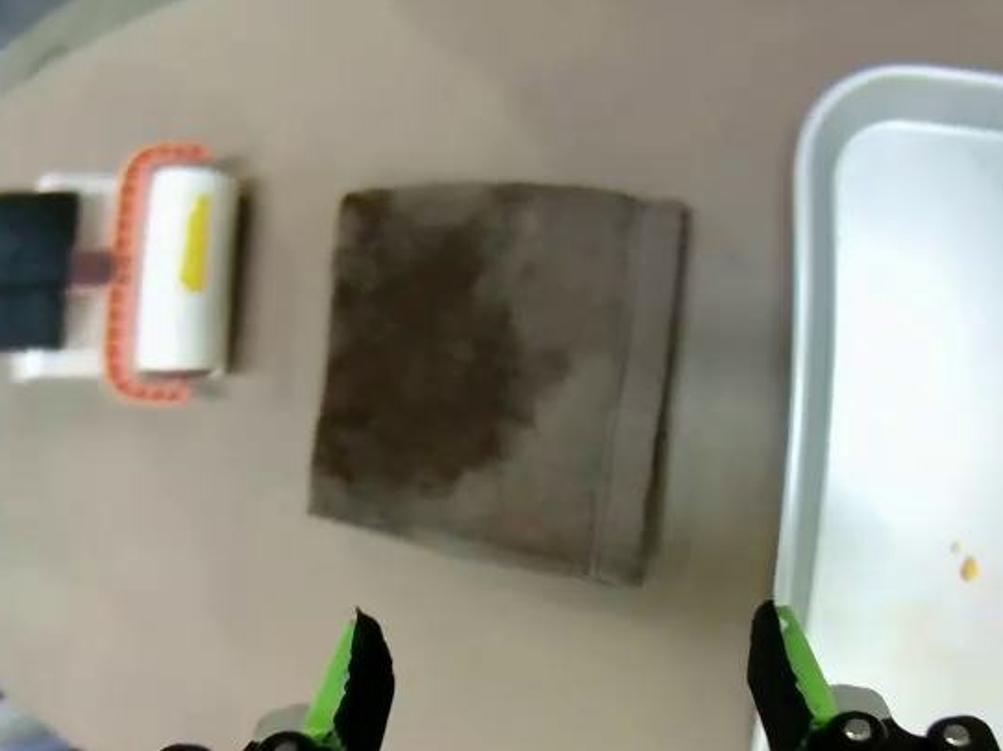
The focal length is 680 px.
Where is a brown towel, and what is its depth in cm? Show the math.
Location: (495, 402)
Edges: (475, 543), (517, 186)
Span in the image = √((517 − 475)² + (543 − 186)²) = 359 px
True span ≈ 15.7 cm
Distance from the camera = focal length × true span ÷ span in the image = 680 × 15.7 ÷ 359 = 29.7 cm
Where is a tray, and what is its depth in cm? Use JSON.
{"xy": [963, 200], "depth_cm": 23.0}
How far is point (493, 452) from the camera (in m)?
0.29
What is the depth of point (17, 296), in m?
0.26
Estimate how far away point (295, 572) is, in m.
0.34
